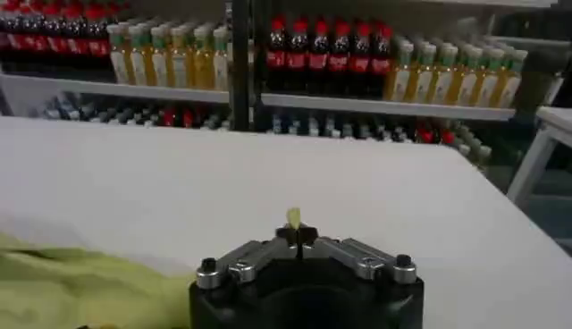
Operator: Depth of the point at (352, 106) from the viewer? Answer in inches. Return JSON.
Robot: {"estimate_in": 40.8}
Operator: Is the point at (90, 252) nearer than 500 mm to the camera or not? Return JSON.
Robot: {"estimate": true}
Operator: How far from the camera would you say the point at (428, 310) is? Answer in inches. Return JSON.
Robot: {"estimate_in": 10.5}
